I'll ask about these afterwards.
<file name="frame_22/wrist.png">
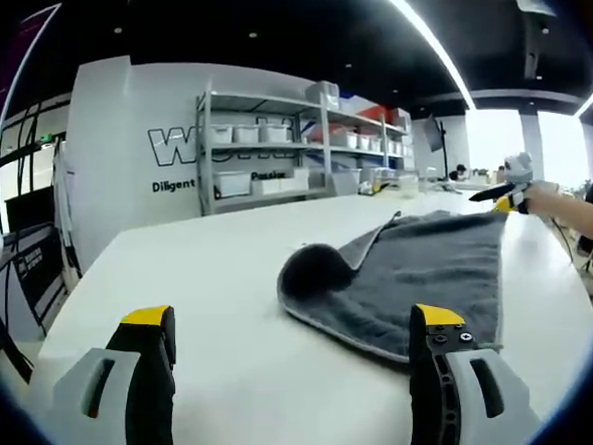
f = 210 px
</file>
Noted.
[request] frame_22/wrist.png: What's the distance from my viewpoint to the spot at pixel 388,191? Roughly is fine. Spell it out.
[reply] One hundred fifty-three centimetres.
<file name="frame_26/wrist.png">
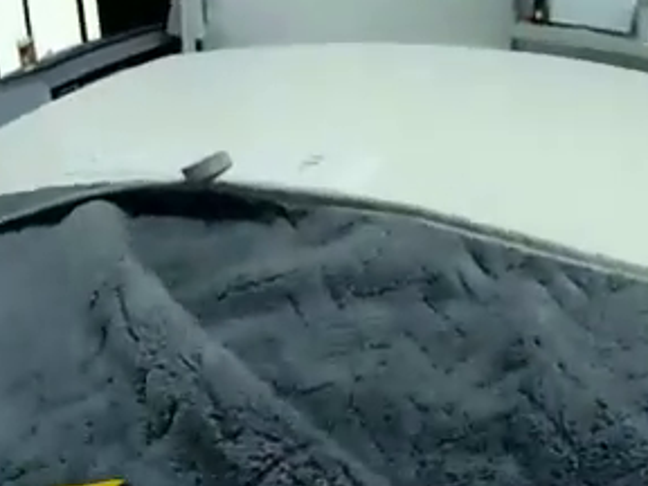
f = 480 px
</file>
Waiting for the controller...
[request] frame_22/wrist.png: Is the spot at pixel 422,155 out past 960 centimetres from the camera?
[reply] No.
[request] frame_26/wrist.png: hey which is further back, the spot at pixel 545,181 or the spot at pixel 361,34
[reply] The spot at pixel 361,34.
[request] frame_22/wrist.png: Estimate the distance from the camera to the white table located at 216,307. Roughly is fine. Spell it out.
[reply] Twenty-three centimetres.
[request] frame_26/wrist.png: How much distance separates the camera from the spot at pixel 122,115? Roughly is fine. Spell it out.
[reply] Fifty-four centimetres.
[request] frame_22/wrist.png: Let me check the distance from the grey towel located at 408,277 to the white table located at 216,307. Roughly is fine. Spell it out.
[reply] Twenty-five centimetres.
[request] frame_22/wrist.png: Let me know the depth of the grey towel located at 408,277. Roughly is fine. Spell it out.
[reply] Twenty-six centimetres.
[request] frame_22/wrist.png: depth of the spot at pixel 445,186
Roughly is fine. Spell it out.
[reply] One hundred forty-seven centimetres.
